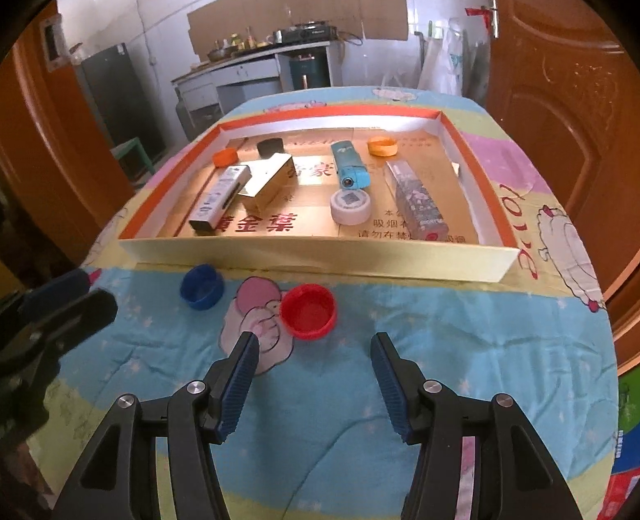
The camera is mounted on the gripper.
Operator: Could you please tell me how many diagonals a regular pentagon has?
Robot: A regular pentagon has five diagonals.
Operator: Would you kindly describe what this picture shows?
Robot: A robot's view of a round table covered with a colourful cloth, holding a shallow box of small packages and caps, with a wooden door and a cluttered desk in the background.
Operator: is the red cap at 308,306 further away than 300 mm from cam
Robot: No
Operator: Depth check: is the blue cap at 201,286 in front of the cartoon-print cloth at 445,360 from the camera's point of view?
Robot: No
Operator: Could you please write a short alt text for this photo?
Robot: Black gripper jaws reach over a table with a cartoon-print cloth, loose caps and a shallow box of small items.
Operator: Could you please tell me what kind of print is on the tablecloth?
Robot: Cartoon characters and small stars
